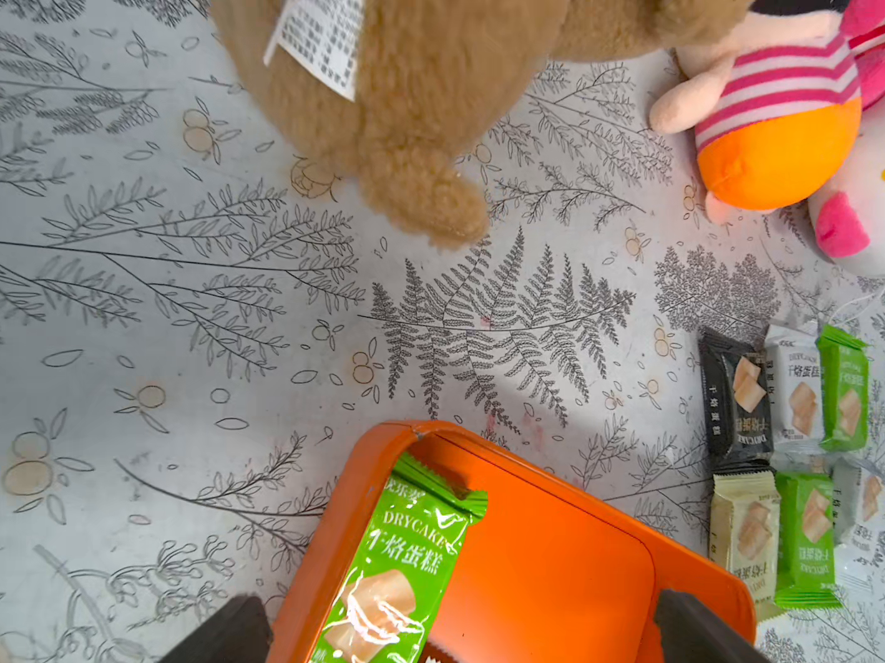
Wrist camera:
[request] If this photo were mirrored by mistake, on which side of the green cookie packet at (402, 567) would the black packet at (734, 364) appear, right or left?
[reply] left
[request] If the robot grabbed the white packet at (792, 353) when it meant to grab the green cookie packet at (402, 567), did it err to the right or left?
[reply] right
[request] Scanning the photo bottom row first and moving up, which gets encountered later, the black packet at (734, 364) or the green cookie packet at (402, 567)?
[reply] the black packet
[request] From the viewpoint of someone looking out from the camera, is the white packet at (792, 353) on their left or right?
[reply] right
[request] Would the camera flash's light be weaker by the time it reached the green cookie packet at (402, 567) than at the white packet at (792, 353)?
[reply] no
